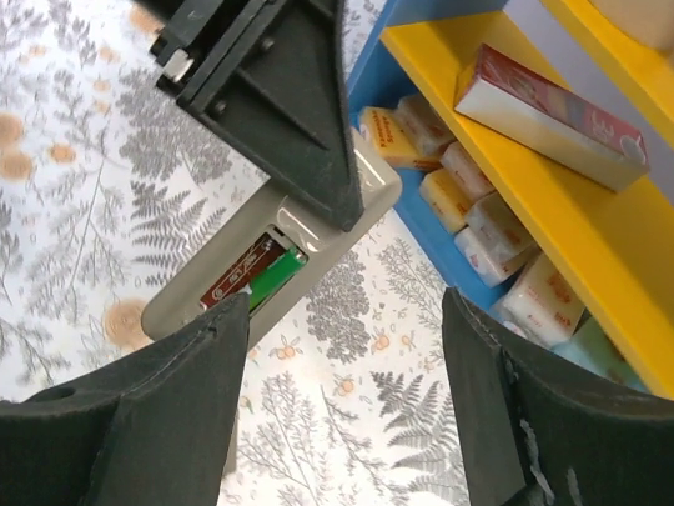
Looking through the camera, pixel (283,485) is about 0.388 m away.
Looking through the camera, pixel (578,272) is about 0.407 m away.
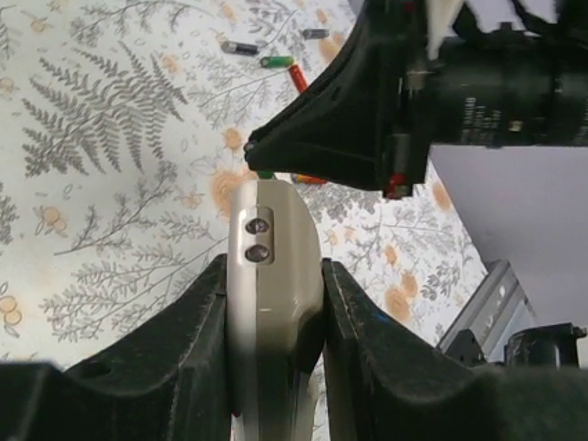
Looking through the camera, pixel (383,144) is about 0.284 m away.
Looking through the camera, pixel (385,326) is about 0.096 m away.
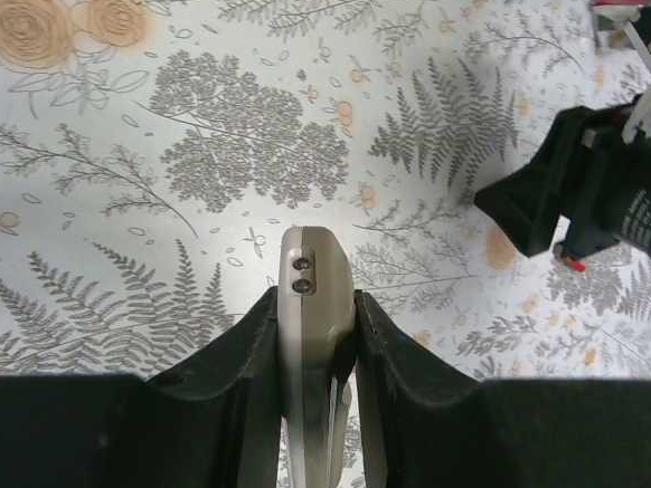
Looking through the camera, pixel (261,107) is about 0.267 m away.
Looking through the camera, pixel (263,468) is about 0.091 m away.
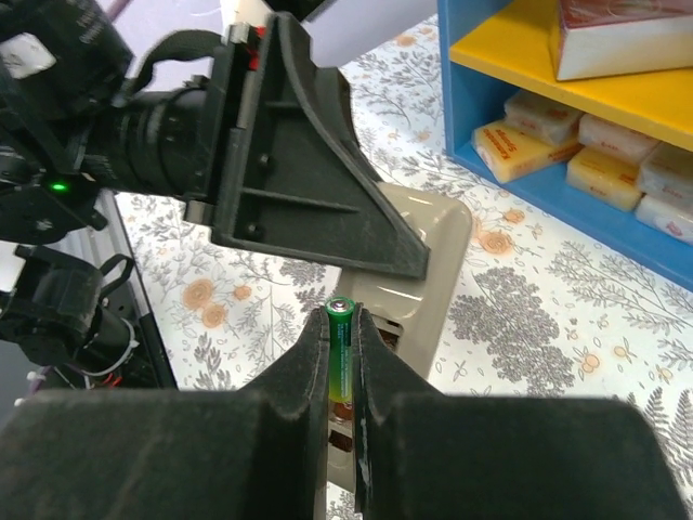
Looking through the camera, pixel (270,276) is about 0.475 m away.
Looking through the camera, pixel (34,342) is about 0.353 m away.
